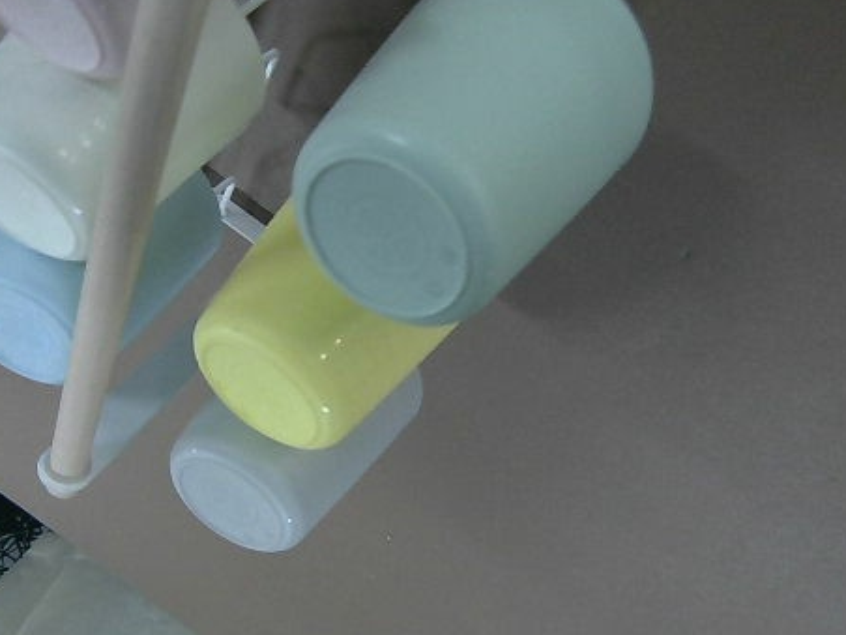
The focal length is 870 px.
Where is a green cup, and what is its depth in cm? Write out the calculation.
Position in the image: (504, 100)
Edge pixels: (380, 48), (567, 221)
Apparent size = √((567 - 380)² + (221 - 48)²) = 255 px
Real size ≈ 6.2 cm
Distance from the camera = focal length · real size / apparent size = 870 · 6.2 / 255 = 21.2 cm
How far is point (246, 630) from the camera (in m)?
0.738
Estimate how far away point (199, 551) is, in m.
0.689
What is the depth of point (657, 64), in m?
0.312
